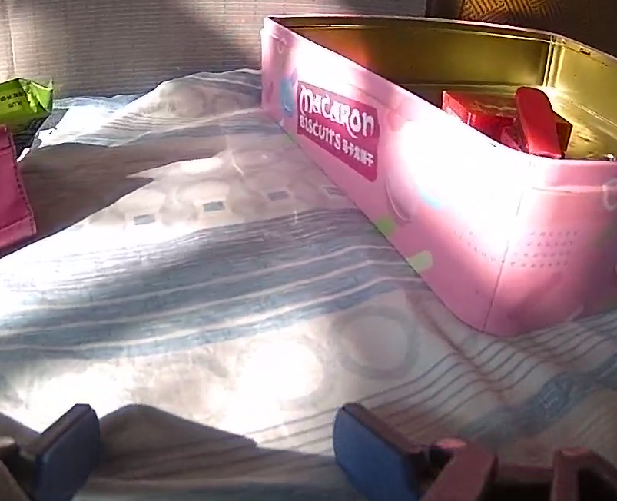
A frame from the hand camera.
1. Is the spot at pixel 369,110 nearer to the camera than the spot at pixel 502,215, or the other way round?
The spot at pixel 502,215
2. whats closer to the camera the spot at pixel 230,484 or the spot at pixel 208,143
The spot at pixel 230,484
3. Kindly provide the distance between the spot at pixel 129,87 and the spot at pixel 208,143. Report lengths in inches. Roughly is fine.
5 inches
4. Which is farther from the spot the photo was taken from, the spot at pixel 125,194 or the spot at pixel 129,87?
The spot at pixel 129,87
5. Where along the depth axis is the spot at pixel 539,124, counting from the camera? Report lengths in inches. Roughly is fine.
14 inches
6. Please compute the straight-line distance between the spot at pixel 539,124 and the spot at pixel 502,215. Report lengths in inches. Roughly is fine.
7 inches
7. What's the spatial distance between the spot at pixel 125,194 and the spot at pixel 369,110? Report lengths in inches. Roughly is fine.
5 inches
